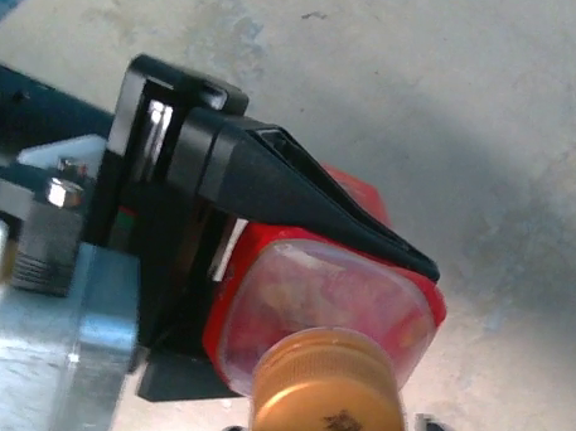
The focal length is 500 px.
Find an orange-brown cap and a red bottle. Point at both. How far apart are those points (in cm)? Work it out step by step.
Orange-brown cap: pixel (328, 420), depth ≈ 8.9 cm
Red bottle: pixel (329, 286), depth ≈ 12.3 cm
Difference in the image plane ≈ 2.4 cm
Depth difference = 12.3 - 8.9 = 3.4 cm
Distance = √(difference in the image plane² + depth difference²) = √(2.4² + 3.4²) = 4.2 cm
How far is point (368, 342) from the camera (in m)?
0.10
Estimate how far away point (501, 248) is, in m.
0.34
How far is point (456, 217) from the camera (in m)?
0.35
